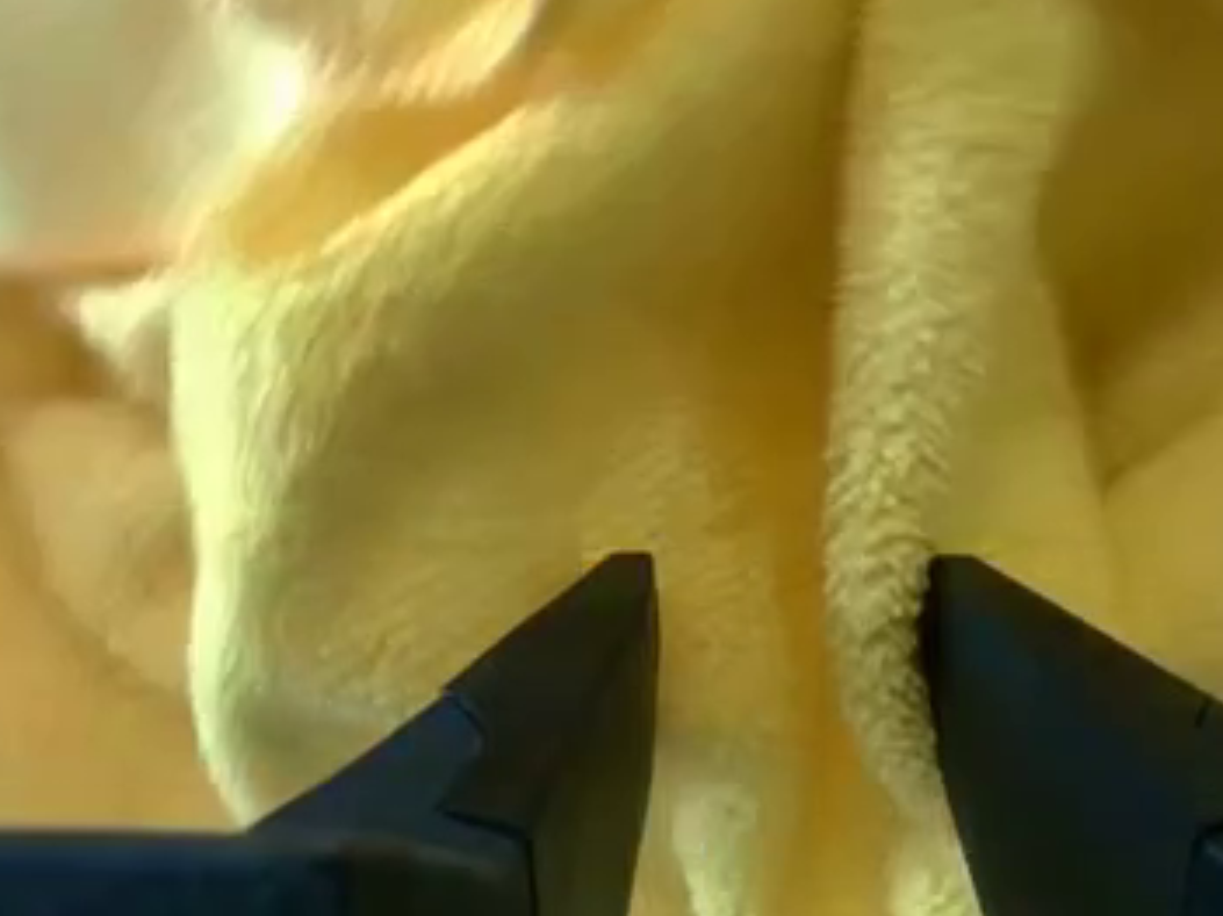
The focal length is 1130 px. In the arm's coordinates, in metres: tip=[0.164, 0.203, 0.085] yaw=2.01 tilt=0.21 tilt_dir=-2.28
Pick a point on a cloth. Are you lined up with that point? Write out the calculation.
Cloth: at (1085, 179)
Going straight down, the gripper lands at: (805, 614)
Error right in the image ≈ 0.031 m
Error up in the image ≈ 0.043 m
Image right, in the arm's axes = (cos(yaw), sin(yaw)) = (cos(2.01), sin(2.01)) = (-0.425, 0.905)
Image up, in the arm's axes = (-sin(yaw), cos(yaw)) = (-0.905, -0.425)
Move = error right × image right + error up × image up = 0.031 × (-0.425, 0.905) + 0.043 × (-0.905, -0.425) = (-0.052, 0.010) m
Goal = tip + move = (0.164, 0.203) + (-0.052, 0.010) = (0.112, 0.213) m
Distance to move = √((-0.052)² + 0.010²) = 0.053 m
Lined up (within 0.02 m)? 0.053 ≥ 0.02, so no
